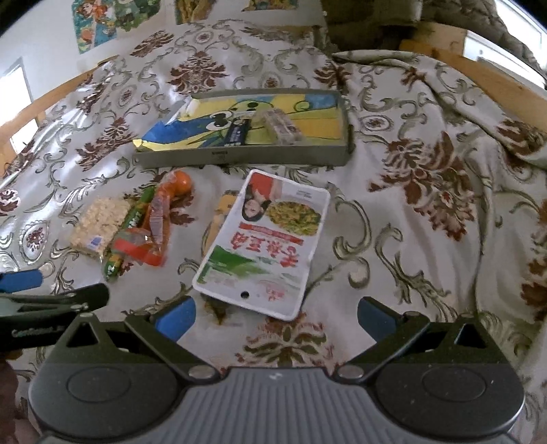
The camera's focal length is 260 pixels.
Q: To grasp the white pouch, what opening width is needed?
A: 9.9 cm
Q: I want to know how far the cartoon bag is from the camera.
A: 46.2 cm
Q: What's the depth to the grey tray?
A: 34.6 cm
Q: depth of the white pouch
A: 24.9 cm
